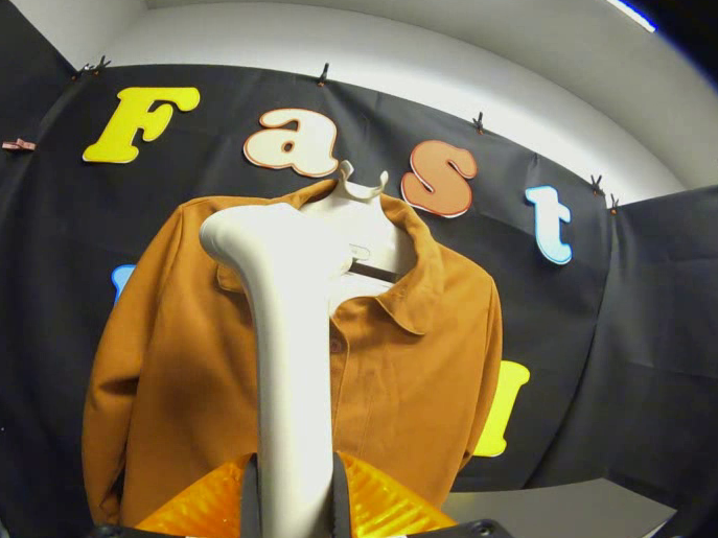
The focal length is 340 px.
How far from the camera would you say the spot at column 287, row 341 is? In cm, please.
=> It's 12.2 cm away.
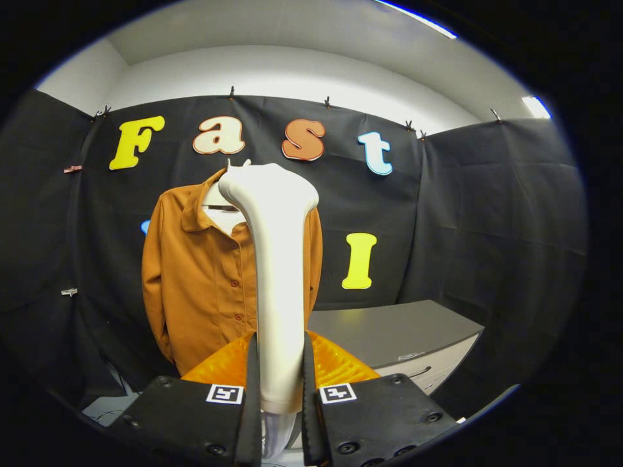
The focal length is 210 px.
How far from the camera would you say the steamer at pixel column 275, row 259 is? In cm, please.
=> It's 12.4 cm away.
